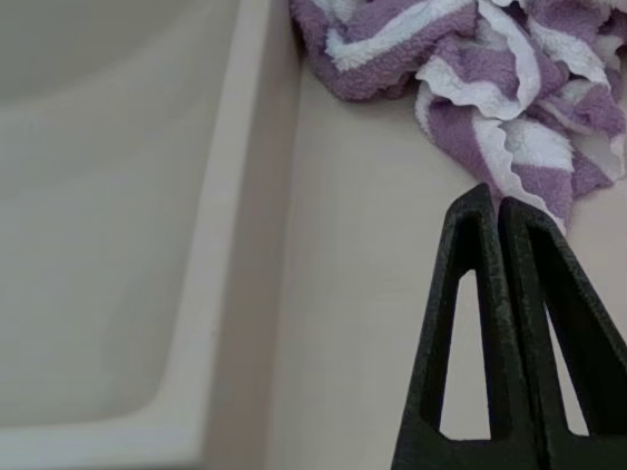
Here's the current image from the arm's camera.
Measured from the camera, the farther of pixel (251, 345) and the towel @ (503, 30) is the towel @ (503, 30).
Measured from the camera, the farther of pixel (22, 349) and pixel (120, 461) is pixel (22, 349).
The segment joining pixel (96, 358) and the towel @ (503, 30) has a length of 24 cm.
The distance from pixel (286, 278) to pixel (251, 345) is 6 cm.
